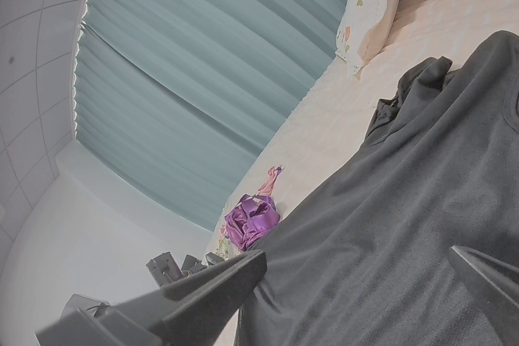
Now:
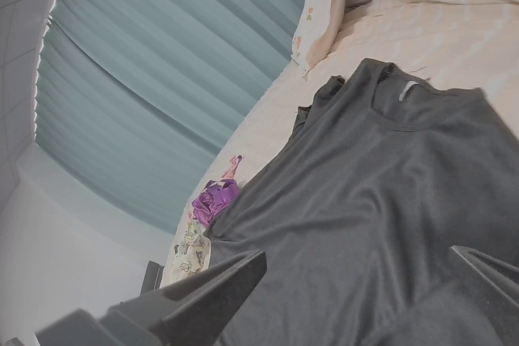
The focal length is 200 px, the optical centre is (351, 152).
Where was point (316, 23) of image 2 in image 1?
[370, 9]
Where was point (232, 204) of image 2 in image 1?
[267, 237]
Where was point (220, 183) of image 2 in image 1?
[256, 199]
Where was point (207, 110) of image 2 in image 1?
[248, 111]
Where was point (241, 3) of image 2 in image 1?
out of view
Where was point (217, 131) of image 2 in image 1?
[258, 131]
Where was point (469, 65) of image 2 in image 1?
out of view
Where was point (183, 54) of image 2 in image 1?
[221, 54]
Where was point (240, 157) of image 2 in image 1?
[279, 169]
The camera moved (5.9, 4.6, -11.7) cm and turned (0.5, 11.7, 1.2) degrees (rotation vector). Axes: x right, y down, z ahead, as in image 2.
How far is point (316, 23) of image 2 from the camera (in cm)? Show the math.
Match in image 1: (370, 9)
Lens distortion: too large to triangulate
Depth ≈ 56.9 cm
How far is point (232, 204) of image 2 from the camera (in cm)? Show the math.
Match in image 1: (267, 237)
Lens distortion: too large to triangulate
Depth ≈ 42.6 cm
